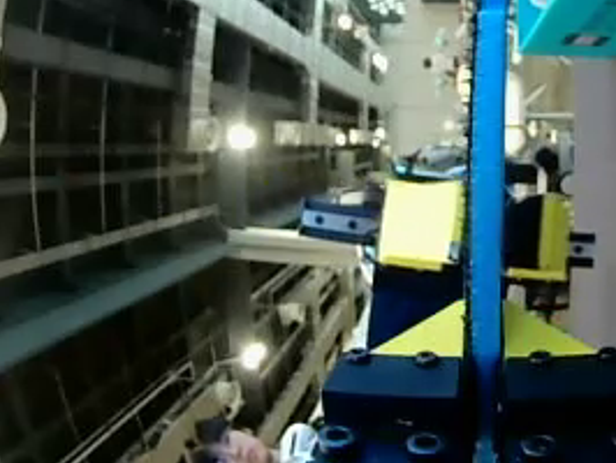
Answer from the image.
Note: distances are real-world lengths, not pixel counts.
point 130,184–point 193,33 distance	1.945 m
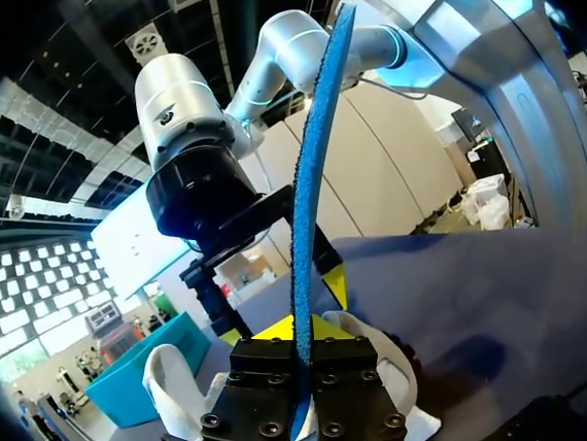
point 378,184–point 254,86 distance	2.055 m
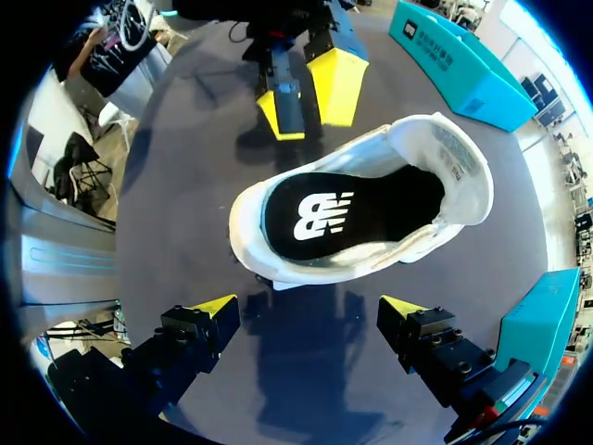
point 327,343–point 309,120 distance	0.284 m
